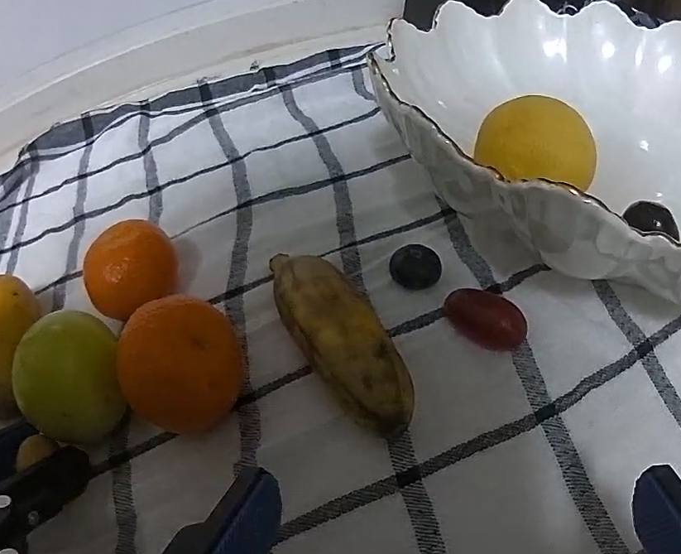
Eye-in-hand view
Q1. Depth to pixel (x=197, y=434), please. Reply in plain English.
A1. It's 17.5 cm away.

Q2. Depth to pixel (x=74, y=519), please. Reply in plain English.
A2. It's 15.6 cm away.

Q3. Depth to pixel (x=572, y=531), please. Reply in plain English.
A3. It's 13.0 cm away.

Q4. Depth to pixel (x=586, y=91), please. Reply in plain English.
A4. It's 30.7 cm away.

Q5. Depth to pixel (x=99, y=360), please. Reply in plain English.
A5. It's 16.5 cm away.

